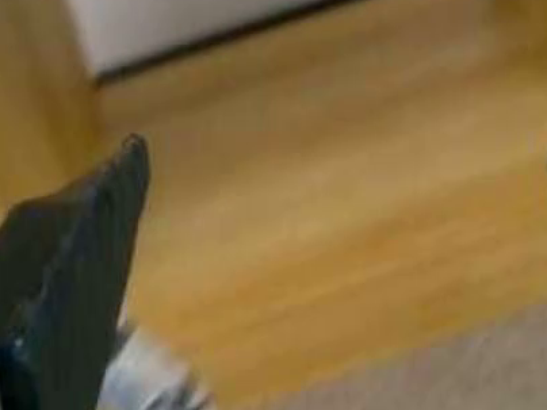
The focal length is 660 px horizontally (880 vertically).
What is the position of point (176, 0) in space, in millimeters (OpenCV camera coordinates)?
(-145, -231, 993)

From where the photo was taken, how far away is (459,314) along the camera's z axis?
620 mm

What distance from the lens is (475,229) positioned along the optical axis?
2.080ft

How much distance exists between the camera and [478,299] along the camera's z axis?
626 mm

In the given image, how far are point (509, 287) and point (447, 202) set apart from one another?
8.8 centimetres

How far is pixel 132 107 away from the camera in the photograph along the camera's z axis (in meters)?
0.811

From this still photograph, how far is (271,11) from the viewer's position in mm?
1029

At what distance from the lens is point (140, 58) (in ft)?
3.354

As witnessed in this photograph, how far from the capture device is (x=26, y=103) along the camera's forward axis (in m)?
0.584

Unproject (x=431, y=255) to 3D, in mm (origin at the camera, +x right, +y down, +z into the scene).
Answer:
(155, 37, 641)

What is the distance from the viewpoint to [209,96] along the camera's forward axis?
805mm

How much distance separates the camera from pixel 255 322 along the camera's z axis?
0.614m

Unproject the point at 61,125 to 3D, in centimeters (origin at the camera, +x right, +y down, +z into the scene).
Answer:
(-21.2, -6.0, 66.8)
